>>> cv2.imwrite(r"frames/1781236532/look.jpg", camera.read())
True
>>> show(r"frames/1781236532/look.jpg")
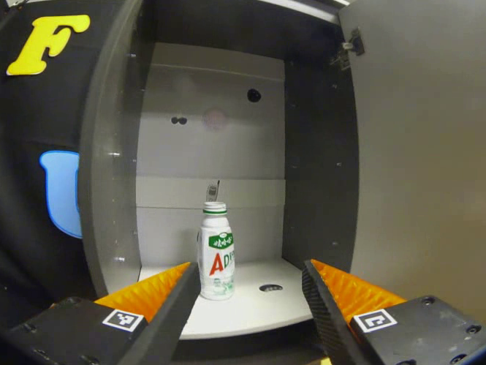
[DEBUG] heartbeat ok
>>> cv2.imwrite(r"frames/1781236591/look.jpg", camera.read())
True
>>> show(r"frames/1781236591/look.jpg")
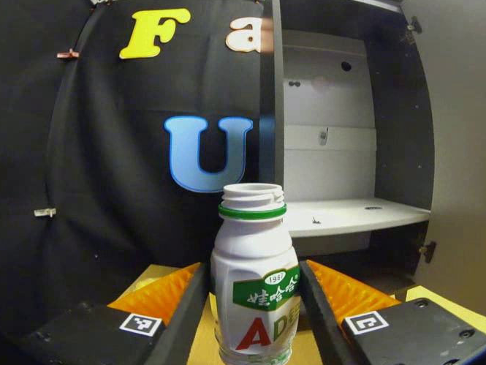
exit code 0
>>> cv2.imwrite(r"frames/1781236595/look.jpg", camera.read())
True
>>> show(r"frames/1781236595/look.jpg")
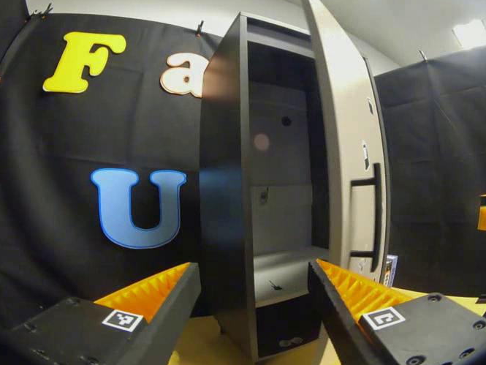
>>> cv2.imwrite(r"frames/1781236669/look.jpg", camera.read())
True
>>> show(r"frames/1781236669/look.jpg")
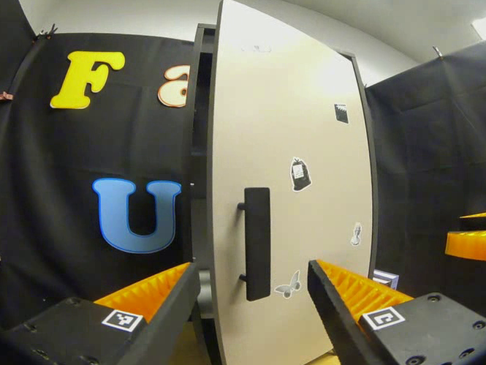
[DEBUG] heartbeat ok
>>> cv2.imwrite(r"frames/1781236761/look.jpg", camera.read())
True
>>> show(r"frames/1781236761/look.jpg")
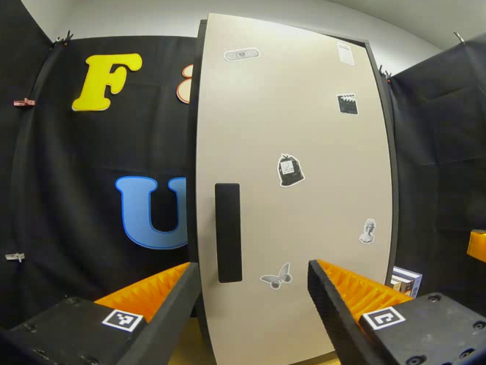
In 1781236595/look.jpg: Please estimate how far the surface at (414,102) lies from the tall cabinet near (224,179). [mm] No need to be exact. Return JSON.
{"value_mm": 1442}

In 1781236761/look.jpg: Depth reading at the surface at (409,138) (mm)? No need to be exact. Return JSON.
{"value_mm": 1132}

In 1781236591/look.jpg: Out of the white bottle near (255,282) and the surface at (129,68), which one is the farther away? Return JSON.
{"value": "surface at (129,68)"}

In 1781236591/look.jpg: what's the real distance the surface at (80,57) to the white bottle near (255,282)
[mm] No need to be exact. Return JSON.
{"value_mm": 1112}

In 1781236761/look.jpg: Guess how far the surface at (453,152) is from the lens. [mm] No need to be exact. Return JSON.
{"value_mm": 874}

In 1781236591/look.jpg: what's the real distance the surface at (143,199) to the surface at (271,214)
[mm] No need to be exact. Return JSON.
{"value_mm": 773}

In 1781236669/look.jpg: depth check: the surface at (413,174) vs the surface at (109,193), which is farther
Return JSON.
{"value": "surface at (413,174)"}

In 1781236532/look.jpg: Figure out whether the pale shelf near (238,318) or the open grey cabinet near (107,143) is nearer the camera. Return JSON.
{"value": "open grey cabinet"}

